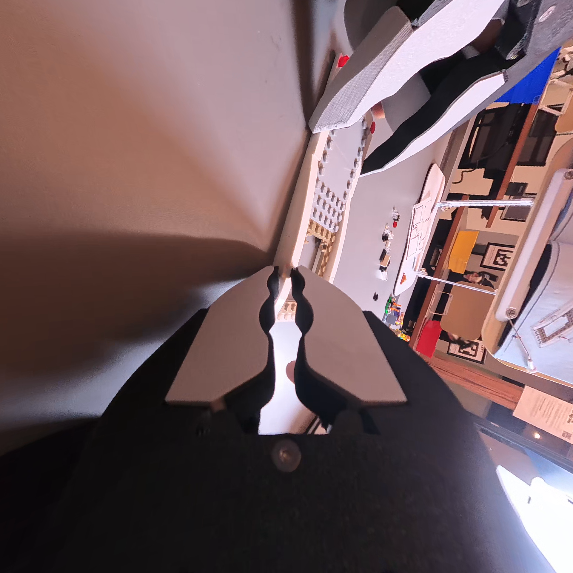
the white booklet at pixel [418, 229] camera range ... 41 cm
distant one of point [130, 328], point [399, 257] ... point [399, 257]
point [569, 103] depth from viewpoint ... 139 cm
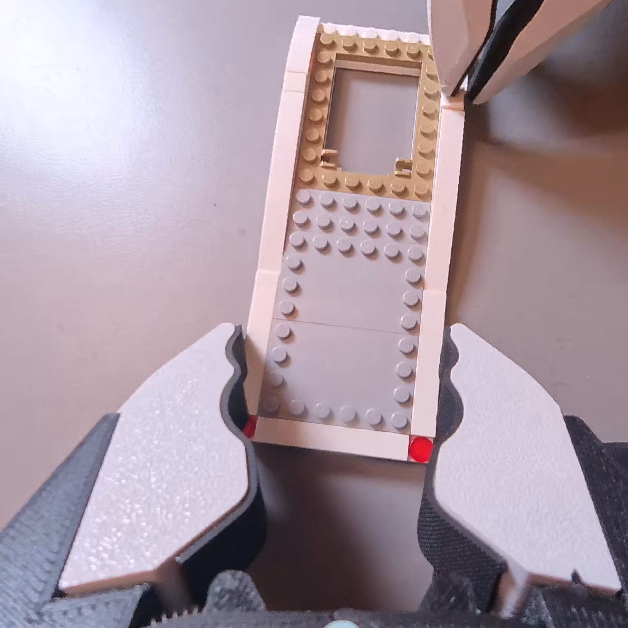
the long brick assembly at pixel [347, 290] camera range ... 14 cm
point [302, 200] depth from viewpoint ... 15 cm
